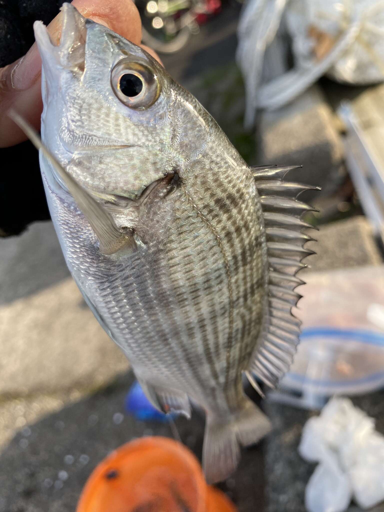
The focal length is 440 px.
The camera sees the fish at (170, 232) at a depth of 12.2 cm.
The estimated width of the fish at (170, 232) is 7.0 cm.
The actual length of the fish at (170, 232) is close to 13.5 cm.
